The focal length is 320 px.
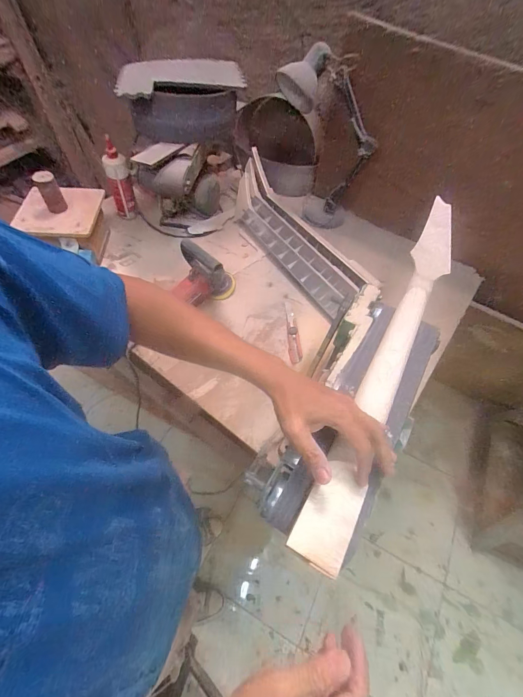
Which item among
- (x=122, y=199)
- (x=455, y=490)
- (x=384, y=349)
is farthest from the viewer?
(x=455, y=490)

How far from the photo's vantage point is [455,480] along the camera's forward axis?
1.35m

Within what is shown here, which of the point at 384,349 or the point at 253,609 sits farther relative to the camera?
the point at 253,609

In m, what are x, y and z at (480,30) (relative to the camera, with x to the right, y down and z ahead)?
(0.573, -0.830, 0.835)

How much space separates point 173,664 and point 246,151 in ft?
4.53

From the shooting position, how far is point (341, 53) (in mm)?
794

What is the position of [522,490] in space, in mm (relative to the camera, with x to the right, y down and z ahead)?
(1040, 565, 1273)

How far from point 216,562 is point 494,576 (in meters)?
1.02

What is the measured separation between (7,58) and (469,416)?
261.5cm

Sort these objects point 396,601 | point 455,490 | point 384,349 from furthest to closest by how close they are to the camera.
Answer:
point 455,490
point 396,601
point 384,349

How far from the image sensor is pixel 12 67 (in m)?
1.40

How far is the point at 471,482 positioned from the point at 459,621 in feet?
1.65

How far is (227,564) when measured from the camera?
116.0 cm

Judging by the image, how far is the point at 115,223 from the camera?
103.8 centimetres

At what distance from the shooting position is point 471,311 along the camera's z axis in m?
1.02

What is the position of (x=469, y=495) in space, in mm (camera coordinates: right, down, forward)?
(864, 610, 1328)

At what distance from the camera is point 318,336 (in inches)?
32.95

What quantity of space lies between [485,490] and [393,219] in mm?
1160

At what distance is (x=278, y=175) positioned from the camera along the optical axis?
1.21 metres

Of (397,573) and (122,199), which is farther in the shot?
(397,573)

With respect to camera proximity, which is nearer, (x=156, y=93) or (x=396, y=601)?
(x=156, y=93)

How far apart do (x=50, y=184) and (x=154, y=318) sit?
2.336 ft

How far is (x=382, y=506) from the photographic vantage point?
1267mm
